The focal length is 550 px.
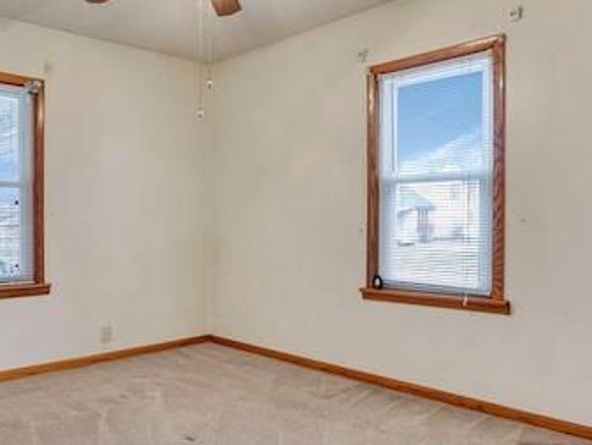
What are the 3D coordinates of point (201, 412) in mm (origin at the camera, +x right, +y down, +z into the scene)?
(-578, 1139, 3241)

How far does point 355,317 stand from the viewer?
411 cm

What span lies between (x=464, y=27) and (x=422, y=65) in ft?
1.08

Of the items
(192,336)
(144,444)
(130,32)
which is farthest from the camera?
(192,336)

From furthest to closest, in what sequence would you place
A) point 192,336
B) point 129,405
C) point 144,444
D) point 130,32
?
1. point 192,336
2. point 130,32
3. point 129,405
4. point 144,444

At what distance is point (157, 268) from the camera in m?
4.70

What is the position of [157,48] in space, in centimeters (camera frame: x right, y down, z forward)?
(-121, -151, 458)

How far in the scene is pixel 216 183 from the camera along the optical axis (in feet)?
16.7

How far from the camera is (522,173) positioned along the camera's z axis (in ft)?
11.1

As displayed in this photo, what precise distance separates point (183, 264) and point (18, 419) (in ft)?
7.15

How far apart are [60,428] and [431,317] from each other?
2.38 m

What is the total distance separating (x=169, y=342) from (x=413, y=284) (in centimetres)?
221

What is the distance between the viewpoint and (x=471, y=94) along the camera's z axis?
3616mm

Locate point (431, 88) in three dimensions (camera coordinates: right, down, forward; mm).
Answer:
(862, -881, 3793)

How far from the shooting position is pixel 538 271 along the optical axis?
131 inches

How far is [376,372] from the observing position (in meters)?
3.99

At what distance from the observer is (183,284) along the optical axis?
4920mm

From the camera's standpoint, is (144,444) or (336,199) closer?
(144,444)

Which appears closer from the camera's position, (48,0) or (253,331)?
(48,0)

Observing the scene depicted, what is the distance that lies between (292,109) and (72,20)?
1.83m

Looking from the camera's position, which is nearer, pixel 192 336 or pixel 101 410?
pixel 101 410

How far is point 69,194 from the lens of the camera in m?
4.06

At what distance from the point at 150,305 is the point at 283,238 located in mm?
1308
